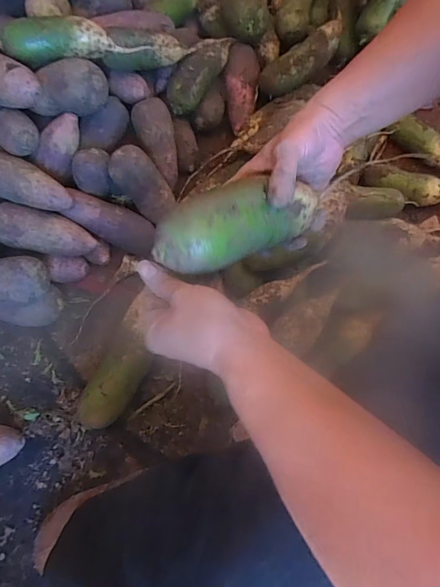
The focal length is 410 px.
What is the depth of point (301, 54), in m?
0.736
